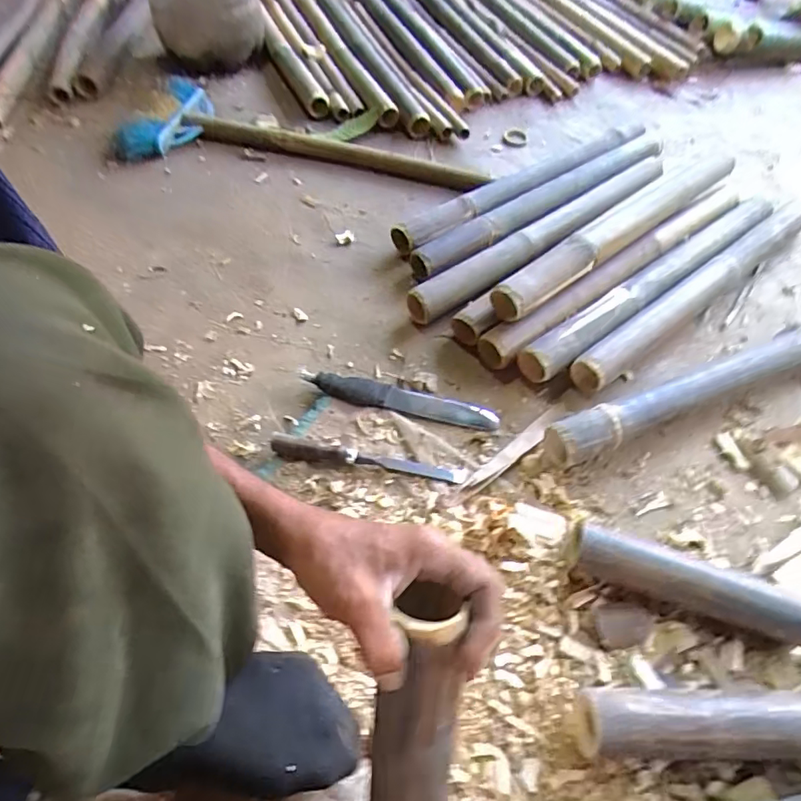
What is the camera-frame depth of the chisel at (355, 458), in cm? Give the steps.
Opposite edges: (269, 444), (462, 482)
Actual size parallel to the image plane ≈ 25.2 cm
Size in the image = √((462 - 269)² + (482 - 444)²) = 197 px
Focal length ≈ 520 px
Depth = focal length × actual size / size in the image = 520 × 25.2 / 197 = 66.5 cm
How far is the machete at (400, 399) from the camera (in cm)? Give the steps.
Opposite edges: (305, 380), (499, 420)
Actual size parallel to the image plane ≈ 27.8 cm
Size in the image = √((499 - 305)² + (420 - 380)²) = 198 px
Depth = focal length × actual size / size in the image = 520 × 27.8 / 198 = 73.0 cm
